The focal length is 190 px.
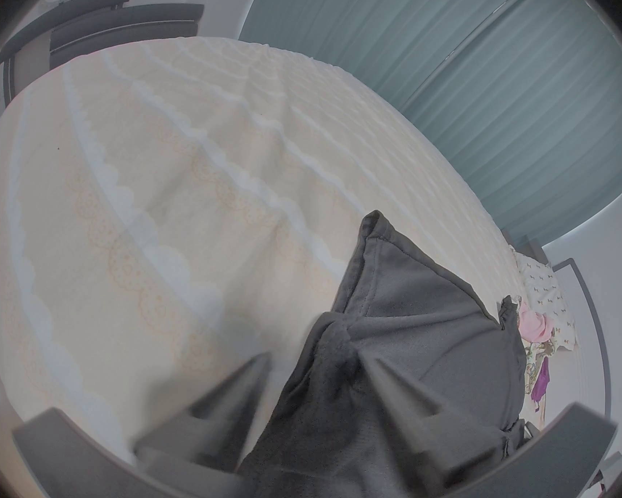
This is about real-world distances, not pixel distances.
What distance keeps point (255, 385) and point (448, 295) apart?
0.21m

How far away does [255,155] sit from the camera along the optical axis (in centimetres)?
14.8

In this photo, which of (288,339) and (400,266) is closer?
(288,339)

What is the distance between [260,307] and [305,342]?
0.102 feet

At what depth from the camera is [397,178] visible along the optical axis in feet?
0.90

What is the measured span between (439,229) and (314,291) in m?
0.27

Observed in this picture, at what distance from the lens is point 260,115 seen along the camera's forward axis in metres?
0.18

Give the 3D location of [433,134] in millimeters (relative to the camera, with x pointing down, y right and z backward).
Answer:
(-849, 881, -1102)

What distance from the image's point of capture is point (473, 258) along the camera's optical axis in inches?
12.18

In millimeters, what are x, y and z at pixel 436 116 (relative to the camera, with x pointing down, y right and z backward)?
(-947, 875, -1010)

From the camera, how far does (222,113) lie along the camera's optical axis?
0.511ft

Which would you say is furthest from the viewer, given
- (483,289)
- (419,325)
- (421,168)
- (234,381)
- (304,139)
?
(421,168)

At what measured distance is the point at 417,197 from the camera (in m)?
0.28

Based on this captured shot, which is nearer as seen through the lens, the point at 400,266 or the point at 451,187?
the point at 400,266

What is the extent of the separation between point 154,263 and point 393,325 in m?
0.16

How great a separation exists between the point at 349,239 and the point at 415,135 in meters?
0.81

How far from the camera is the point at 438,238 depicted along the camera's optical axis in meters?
0.25

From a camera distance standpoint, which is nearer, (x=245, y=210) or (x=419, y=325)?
(x=245, y=210)

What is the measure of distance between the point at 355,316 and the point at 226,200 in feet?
0.37

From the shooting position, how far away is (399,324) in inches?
5.13

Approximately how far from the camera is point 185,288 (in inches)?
3.21

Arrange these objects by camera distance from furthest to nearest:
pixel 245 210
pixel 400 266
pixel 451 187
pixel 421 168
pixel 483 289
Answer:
pixel 451 187 > pixel 421 168 > pixel 483 289 > pixel 400 266 > pixel 245 210

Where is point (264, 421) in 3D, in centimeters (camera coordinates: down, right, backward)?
(8.8, -2.4, -7.3)
